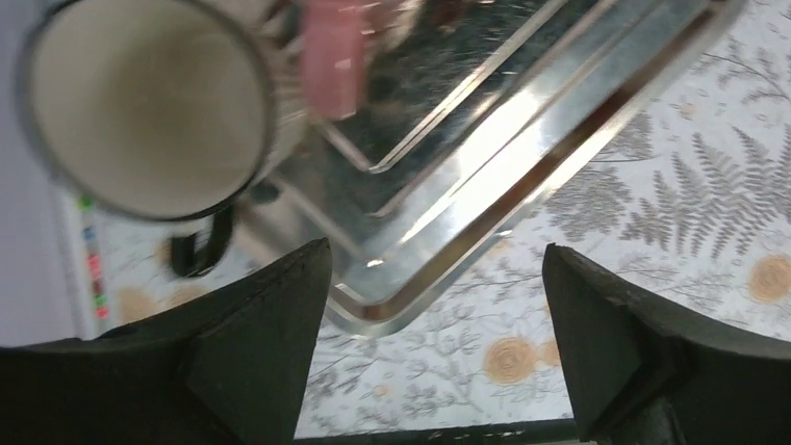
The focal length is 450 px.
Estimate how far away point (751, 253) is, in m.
0.34
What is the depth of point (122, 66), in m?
0.16
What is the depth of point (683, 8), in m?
0.28
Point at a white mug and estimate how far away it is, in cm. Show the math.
Position in the image: (160, 94)
Edge pixels: (86, 192), (231, 19)
Span in pixels = √((231 − 86)² + (192 − 19)²) = 226 px
True span ≈ 8.7 cm
Depth = focal length × true span / span in pixels = 450 × 8.7 / 226 = 17.3 cm
